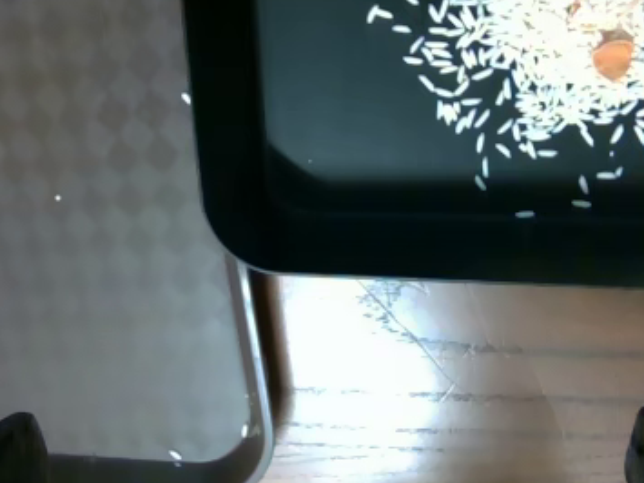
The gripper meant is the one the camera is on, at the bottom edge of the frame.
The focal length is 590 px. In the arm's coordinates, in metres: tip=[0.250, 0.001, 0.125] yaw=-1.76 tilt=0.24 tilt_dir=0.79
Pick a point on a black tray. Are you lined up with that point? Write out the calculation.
Black tray: at (340, 193)
Going straight down, the gripper lands at: (394, 248)
Offset right in the image ≈ -0.023 m
Offset up in the image ≈ 0.015 m
Image right, in the arm's axes = (cos(yaw), sin(yaw)) = (cos(-1.76), sin(-1.76)) = (-0.188, -0.982)
Image up, in the arm's axes = (-sin(yaw), cos(yaw)) = (0.982, -0.188)
Move = offset right · image right + offset up · image up = -0.023 · (-0.188, -0.982) + 0.015 · (0.982, -0.188) = (0.019, 0.020) m
New position = tip + move = (0.250, 0.001) + (0.019, 0.020) = (0.269, 0.021) m
Length of the move = √(0.019² + 0.020²) = 0.028 m
Lined up (within 0.02 m)? 0.028 ≥ 0.02, so no
